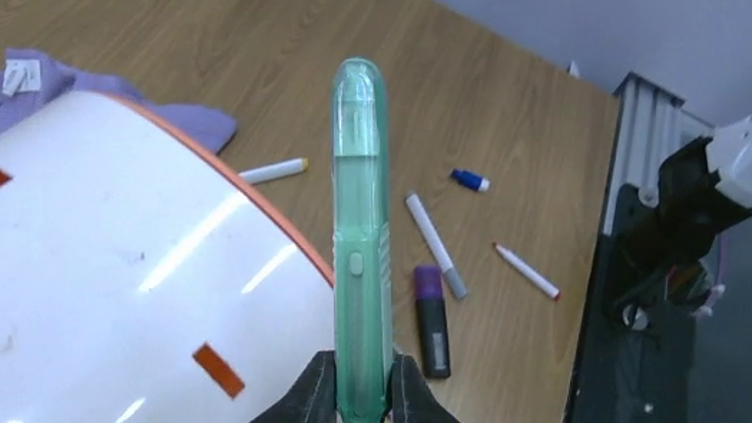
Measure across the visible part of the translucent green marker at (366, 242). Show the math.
Physical size ≈ 1.2 cm
Edge pixels: (333, 243), (389, 242)
Size in the image = √((389 − 333)² + (243 − 242)²) = 56 px
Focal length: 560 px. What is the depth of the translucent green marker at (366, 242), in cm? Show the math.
Depth = focal length × physical size / size in the image = 560 × 1.2 / 56 = 12.0 cm
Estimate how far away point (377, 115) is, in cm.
12.4
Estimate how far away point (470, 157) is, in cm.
63.3
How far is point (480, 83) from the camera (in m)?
0.696
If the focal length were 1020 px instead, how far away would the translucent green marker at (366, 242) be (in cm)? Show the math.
Depth = focal length × physical size / size in the image = 1020 × 1.2 / 56 = 21.9 cm
